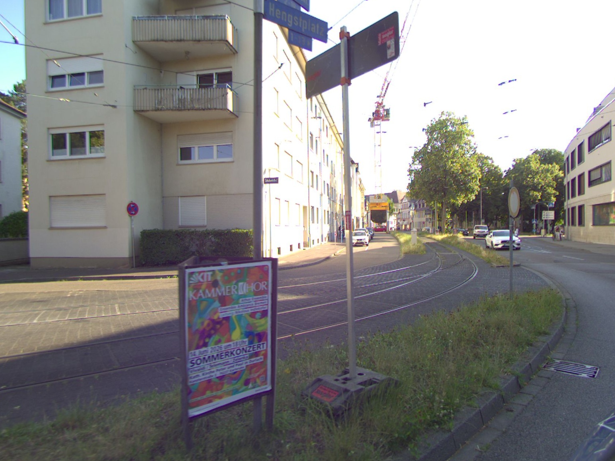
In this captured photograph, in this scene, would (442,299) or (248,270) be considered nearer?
(442,299)

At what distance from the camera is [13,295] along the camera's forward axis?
10.2 meters

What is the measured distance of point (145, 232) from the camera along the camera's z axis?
1701 centimetres

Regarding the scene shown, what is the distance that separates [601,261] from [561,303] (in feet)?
42.7

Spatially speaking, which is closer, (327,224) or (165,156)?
(165,156)

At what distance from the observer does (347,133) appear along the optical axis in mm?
3231

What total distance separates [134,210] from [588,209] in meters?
40.2

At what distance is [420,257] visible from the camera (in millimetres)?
20839

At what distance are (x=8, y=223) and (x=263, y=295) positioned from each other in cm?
2185

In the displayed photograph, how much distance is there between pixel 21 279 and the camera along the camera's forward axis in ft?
47.7

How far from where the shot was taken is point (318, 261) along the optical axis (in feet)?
68.9

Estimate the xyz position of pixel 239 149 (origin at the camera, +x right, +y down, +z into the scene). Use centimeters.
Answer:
(-326, -376, 1886)

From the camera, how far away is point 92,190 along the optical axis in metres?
17.2

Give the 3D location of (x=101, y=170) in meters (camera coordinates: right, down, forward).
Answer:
(-9.08, -2.55, 17.12)

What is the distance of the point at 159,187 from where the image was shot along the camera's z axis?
1949 centimetres

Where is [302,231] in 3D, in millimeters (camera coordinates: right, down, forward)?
(-391, 79, 28751)

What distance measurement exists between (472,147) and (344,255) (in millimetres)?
43132

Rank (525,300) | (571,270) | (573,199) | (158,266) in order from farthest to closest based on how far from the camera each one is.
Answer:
(573,199)
(158,266)
(571,270)
(525,300)

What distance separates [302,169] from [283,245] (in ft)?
27.1

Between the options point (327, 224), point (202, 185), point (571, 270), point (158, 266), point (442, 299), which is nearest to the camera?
point (442, 299)

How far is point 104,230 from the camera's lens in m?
17.1

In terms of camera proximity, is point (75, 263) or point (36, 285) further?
point (75, 263)

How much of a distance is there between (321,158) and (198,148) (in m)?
17.7
